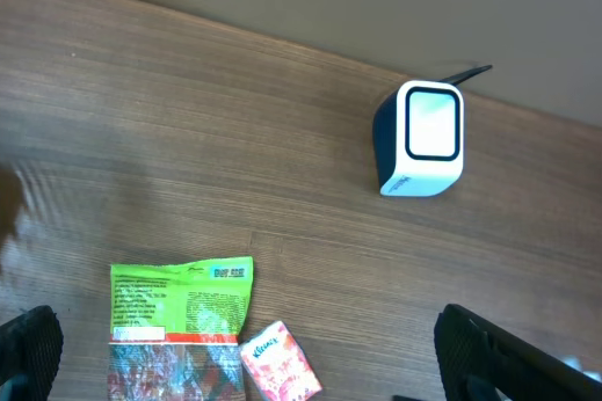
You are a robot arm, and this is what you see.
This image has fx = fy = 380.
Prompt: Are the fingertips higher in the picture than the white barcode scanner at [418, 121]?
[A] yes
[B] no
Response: B

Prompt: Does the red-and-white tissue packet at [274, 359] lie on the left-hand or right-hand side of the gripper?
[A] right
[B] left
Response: A

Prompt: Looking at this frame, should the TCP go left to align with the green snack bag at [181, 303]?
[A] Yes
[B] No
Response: A

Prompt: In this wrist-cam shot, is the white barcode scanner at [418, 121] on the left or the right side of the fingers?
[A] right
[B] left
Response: A

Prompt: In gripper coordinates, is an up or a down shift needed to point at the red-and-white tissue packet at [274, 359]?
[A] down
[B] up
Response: A

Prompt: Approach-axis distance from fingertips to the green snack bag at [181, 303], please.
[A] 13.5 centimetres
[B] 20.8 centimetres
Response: B

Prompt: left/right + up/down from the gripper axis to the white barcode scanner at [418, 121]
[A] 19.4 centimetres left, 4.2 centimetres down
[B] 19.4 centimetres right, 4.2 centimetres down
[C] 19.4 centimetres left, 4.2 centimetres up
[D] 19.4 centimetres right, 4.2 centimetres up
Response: B

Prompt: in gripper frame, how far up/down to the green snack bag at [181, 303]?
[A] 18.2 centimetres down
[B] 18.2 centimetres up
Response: A

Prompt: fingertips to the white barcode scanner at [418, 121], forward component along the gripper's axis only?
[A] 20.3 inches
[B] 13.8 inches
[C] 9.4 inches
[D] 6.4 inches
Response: B

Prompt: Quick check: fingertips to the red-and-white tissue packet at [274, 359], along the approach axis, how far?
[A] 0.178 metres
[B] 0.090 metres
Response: A

